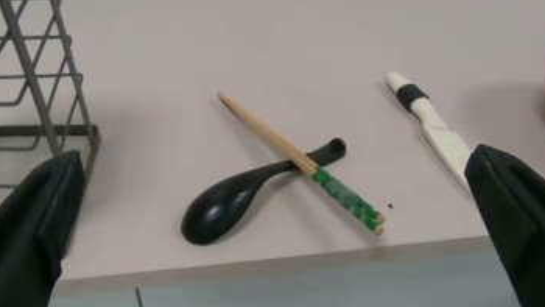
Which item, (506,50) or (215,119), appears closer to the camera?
(215,119)

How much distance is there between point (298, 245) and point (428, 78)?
287 millimetres

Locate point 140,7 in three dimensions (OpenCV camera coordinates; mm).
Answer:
(-178, -198, 693)

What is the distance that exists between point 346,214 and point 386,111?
157 millimetres

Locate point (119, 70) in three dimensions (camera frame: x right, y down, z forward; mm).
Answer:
(-167, -90, 553)

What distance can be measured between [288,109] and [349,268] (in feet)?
0.588

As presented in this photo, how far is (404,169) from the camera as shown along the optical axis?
0.431 meters

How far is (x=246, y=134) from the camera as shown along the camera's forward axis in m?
0.465

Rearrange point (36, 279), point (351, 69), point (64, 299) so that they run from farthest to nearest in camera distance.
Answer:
point (351, 69)
point (64, 299)
point (36, 279)

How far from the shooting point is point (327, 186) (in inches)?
14.50

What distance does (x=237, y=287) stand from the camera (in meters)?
0.374

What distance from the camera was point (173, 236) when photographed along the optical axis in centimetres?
36.2

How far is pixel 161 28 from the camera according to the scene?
64.1cm

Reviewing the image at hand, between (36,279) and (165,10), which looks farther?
(165,10)

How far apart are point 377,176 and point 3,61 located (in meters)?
0.433

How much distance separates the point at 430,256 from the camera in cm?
37.1

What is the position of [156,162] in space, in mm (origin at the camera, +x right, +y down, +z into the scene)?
(-99, 8, 429)

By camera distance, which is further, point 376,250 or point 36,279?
point 376,250

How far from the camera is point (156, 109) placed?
49.5cm

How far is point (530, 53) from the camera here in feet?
2.012

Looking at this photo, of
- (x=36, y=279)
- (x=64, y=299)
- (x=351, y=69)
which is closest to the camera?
(x=36, y=279)

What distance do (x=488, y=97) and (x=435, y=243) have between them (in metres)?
0.228

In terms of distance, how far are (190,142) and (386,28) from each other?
1.088 feet
